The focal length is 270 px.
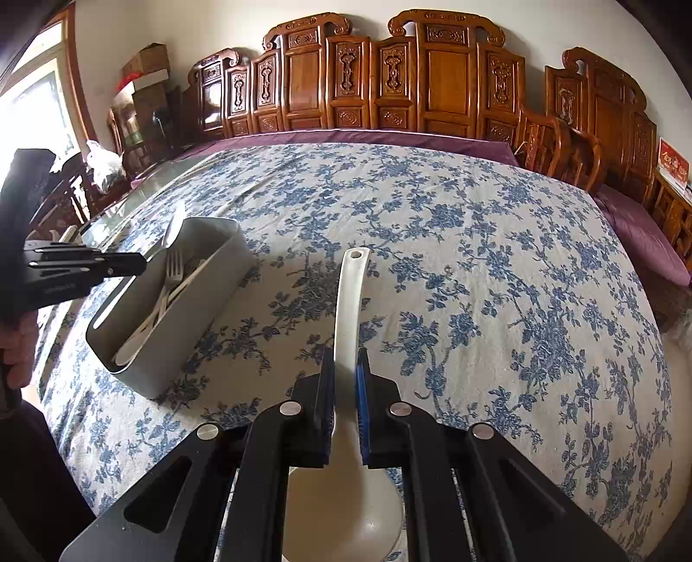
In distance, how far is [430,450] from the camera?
5.9 centimetres

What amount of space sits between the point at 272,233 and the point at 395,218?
0.538 feet

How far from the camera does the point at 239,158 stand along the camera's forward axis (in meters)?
0.61

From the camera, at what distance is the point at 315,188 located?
0.42m

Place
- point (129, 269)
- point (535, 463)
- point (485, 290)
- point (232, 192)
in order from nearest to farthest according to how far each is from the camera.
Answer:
point (535, 463)
point (129, 269)
point (485, 290)
point (232, 192)

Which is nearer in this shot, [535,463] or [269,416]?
[269,416]

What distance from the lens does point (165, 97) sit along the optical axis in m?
1.24

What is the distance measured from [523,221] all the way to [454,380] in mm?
279

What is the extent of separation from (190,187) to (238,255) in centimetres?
42.6

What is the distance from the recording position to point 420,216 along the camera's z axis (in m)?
0.34

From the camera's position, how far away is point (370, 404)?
0.08 metres

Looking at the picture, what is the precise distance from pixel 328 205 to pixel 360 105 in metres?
0.99

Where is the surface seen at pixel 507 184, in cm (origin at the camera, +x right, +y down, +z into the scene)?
(30.0, -19.8, 39.6)

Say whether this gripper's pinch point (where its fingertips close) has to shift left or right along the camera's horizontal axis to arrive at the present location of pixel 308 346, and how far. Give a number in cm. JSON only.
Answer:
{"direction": "left", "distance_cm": 3.2}

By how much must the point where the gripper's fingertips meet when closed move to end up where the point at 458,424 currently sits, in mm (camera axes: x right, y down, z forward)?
(81, 59, 34)

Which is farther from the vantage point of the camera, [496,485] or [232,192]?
[232,192]

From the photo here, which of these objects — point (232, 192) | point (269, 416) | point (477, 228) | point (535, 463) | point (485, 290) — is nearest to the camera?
point (269, 416)

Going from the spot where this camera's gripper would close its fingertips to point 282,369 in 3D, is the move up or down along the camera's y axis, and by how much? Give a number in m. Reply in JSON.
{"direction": "down", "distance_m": 0.027}

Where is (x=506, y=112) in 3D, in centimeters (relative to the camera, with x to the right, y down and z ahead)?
(68.4, -75.9, 77.9)

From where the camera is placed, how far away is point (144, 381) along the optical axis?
171 mm

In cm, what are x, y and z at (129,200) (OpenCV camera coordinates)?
(-68.7, -29.3, 60.9)

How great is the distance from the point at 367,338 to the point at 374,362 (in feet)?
0.08

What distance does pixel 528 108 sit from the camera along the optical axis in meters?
0.68

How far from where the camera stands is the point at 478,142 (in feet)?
2.83

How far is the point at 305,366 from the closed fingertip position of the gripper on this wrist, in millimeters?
89

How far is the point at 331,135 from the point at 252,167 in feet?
2.04

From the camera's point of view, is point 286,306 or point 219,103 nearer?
point 286,306
